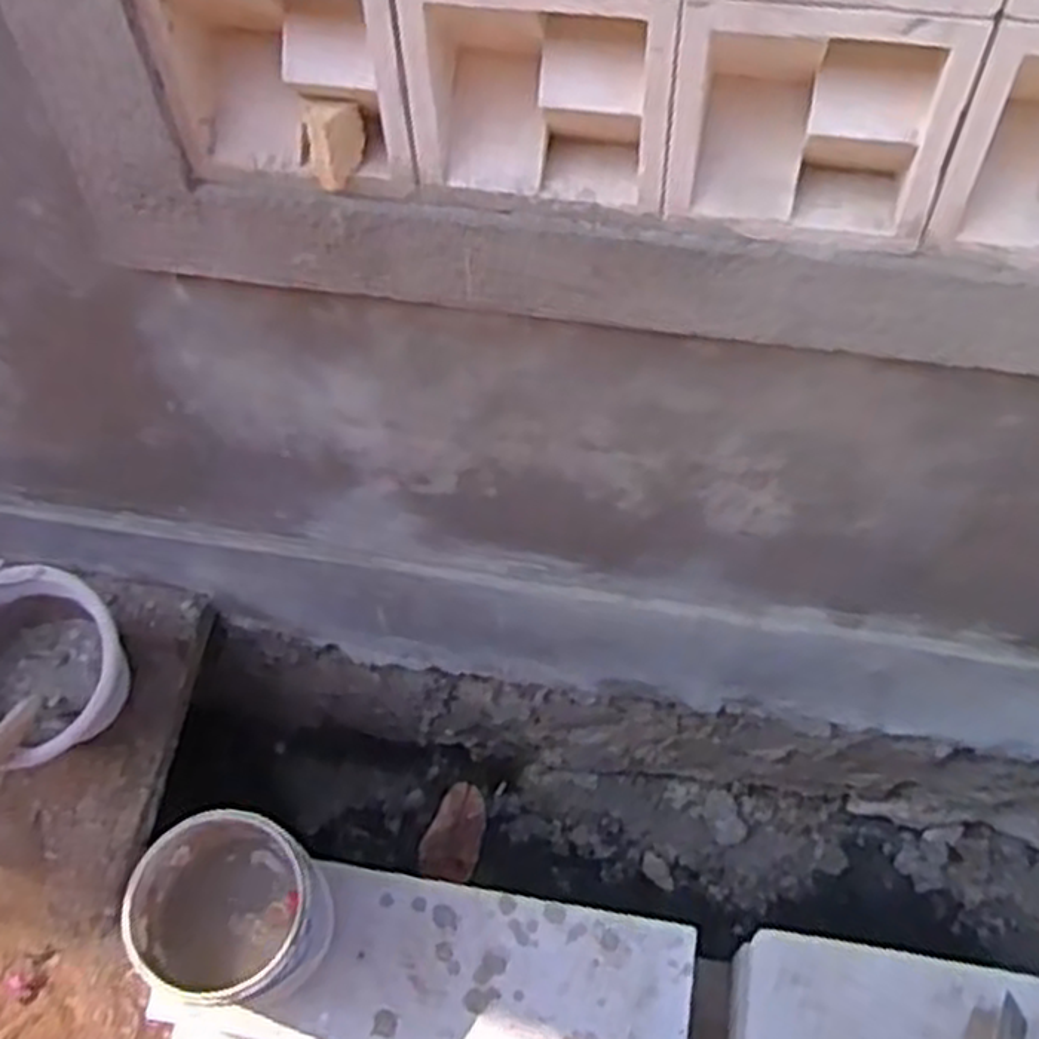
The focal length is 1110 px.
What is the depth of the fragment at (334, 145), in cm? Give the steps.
Edge pixels: (325, 100), (336, 192)
Real span: about 7.5 cm
Apparent span = sqrt((336 - 325)^2 + (192 - 100)^2) = 93 px
Distance = focal length * real span / apparent span = 1110 * 7.5 / 93 = 89.5 cm
